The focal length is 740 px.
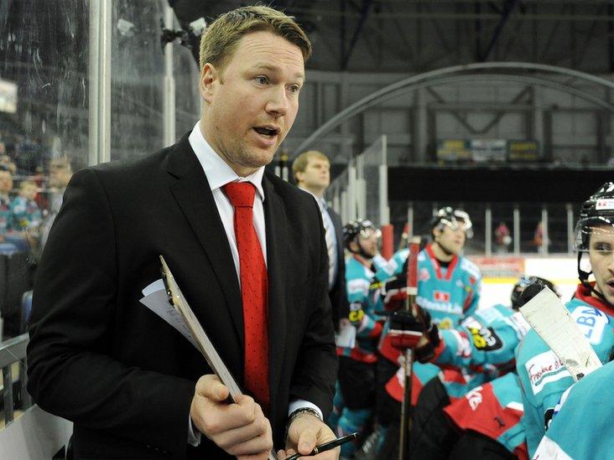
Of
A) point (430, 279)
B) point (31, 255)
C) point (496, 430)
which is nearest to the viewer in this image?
point (31, 255)

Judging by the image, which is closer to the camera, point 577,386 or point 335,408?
point 577,386

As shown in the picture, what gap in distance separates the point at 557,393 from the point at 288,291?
648 mm

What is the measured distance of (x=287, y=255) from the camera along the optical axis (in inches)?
46.4

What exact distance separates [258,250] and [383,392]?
10.5 ft

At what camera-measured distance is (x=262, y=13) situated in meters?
1.16

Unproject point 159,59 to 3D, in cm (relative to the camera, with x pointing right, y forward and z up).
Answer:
(-52, 261, 60)

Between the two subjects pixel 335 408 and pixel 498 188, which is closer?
pixel 335 408

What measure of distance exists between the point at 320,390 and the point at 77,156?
2.48 ft

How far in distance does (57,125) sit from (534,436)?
3.93 ft

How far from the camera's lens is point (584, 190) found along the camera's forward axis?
482 inches

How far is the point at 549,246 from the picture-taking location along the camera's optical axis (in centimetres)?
1165

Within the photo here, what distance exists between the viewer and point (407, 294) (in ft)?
10.3

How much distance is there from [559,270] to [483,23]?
8.27m

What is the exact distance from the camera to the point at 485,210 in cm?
1245

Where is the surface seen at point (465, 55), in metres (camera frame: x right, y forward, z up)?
(3.74, 17.37, 4.13)

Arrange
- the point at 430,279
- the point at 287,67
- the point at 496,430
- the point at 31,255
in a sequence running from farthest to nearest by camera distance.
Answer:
1. the point at 430,279
2. the point at 496,430
3. the point at 31,255
4. the point at 287,67

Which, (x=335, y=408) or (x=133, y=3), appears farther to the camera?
(x=335, y=408)

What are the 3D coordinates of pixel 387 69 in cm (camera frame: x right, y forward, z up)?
(192, 1769, 385)

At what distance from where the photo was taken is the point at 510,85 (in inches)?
708

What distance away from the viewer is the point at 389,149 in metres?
17.7

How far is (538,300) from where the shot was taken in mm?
1295

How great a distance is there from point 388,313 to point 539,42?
15649mm
